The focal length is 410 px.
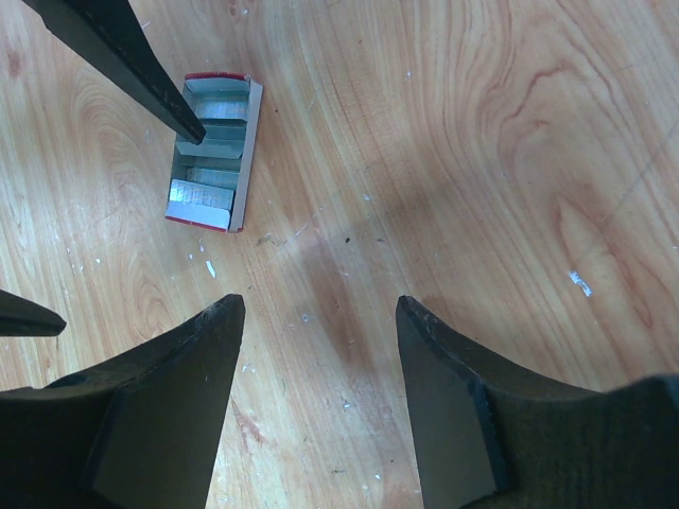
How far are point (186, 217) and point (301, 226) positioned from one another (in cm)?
5.5

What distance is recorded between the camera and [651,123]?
4.99 inches

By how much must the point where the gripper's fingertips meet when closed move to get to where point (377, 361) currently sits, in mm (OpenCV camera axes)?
(23, 24, 15)

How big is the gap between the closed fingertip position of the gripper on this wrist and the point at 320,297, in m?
0.02

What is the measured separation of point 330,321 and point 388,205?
5.3 centimetres

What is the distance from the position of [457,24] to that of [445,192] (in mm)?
61

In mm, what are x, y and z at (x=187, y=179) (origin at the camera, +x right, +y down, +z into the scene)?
(-69, -33, 191)

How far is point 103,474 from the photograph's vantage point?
0.06m

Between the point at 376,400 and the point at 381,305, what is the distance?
3.8 centimetres

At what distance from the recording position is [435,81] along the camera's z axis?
15.3 cm

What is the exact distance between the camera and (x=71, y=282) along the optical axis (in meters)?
0.24

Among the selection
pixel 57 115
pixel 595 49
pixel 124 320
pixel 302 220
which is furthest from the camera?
pixel 57 115

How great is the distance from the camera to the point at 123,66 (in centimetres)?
12.8

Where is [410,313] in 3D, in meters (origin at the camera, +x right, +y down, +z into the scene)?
(0.023, 0.019, 0.127)

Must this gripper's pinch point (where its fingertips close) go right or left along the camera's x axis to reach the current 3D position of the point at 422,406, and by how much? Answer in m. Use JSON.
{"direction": "right", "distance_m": 0.029}

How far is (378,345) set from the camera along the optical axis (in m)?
0.16

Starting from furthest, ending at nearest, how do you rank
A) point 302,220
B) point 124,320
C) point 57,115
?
1. point 57,115
2. point 124,320
3. point 302,220

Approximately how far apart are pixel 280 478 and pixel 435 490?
0.355 feet

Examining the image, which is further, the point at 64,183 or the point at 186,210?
the point at 64,183

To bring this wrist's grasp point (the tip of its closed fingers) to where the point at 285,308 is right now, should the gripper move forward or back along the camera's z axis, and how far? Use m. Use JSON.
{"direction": "forward", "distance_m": 0.031}

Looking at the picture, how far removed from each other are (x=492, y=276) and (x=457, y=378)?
0.08 meters

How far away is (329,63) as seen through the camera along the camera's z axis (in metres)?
0.17

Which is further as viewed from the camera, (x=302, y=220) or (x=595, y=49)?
(x=302, y=220)

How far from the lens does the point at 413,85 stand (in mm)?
157

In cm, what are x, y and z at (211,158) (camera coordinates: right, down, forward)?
(-5.6, -4.2, 18.5)

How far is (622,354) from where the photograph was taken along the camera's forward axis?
5.14 inches

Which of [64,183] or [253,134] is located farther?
[64,183]
